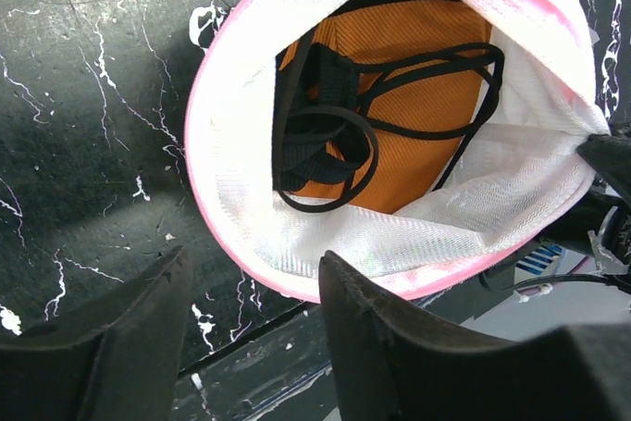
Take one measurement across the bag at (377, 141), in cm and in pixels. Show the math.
True span ~ 15.9 cm
Opposite edges: (185, 141), (584, 141)
Span in pixels = 584 - 185 = 399 px
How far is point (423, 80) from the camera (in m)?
0.193
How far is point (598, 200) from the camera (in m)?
0.369
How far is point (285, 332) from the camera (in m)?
0.314
